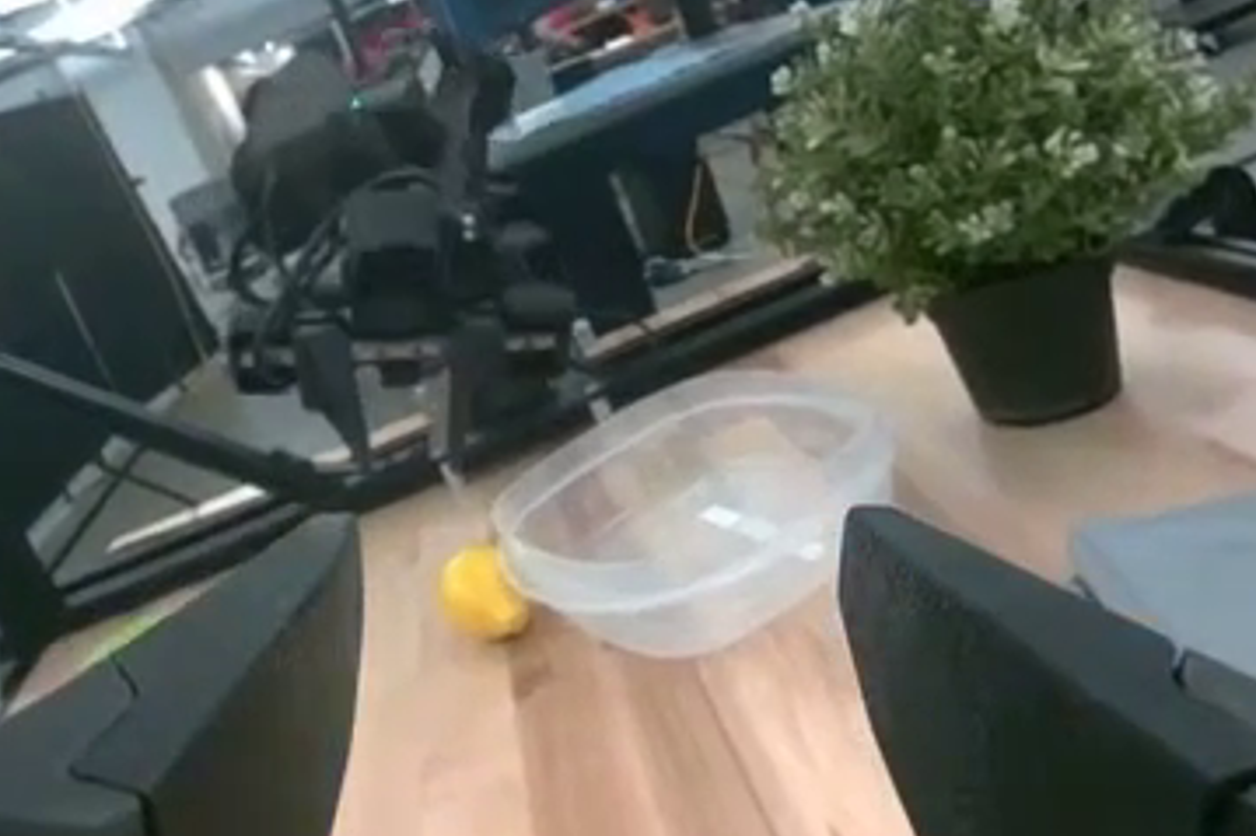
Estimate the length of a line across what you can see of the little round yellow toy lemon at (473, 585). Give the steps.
Physical span ≈ 4.6 cm
Edges: (456, 552), (502, 639)
Apparent span = √((502 − 456)² + (639 − 552)²) = 98 px
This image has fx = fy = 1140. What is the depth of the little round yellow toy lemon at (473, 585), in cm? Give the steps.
Depth = focal length × physical span ÷ apparent span = 1140 × 4.6 ÷ 98 = 53.5 cm
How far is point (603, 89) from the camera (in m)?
1.250
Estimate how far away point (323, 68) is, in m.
0.630
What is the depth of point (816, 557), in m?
0.452
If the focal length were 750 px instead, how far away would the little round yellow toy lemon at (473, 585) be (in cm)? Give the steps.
Depth = focal length × physical span ÷ apparent span = 750 × 4.6 ÷ 98 = 35.2 cm
